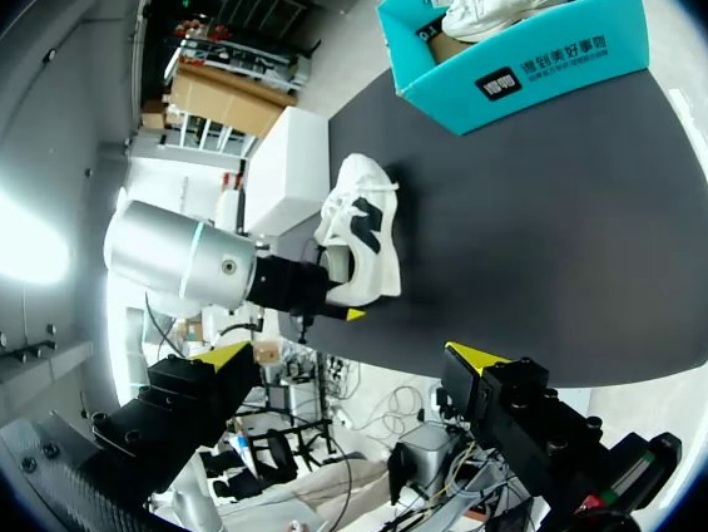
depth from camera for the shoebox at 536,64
approximately 19.8 cm
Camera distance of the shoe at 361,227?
approximately 42.0 cm
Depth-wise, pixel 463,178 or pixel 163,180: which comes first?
pixel 463,178
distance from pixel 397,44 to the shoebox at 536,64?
approximately 24.0 cm
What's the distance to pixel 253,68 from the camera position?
approximately 253.6 cm
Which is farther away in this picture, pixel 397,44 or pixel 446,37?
pixel 446,37
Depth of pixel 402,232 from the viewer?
approximately 50.4 cm
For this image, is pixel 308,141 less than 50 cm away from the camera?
no
